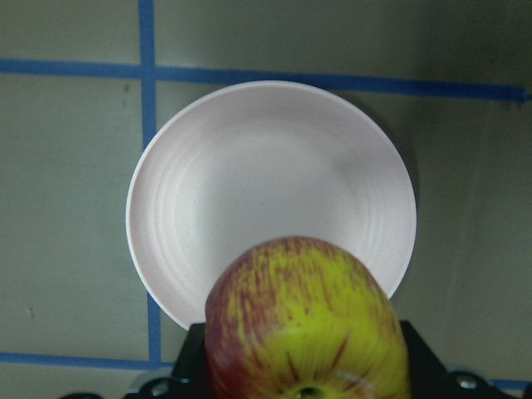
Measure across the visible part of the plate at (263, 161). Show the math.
Physical size ~ 19.4 cm
Edges: (127, 220), (407, 175)
Size in the image = sqrt((407 - 127)**2 + (220 - 175)**2) = 284 px
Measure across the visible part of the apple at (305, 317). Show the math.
Physical size ~ 6.2 cm
Edges: (206, 317), (396, 317)
Size in the image = 396 - 206 = 190 px
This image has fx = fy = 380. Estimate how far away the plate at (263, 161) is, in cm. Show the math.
Depth = focal length * physical size / size in the image = 380 * 19.4 / 284 = 26.0 cm
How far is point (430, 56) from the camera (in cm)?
25.9
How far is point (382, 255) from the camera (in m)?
0.281
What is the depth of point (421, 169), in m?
0.280
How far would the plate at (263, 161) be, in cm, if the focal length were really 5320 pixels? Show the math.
Depth = focal length * physical size / size in the image = 5320 * 19.4 / 284 = 363.4 cm
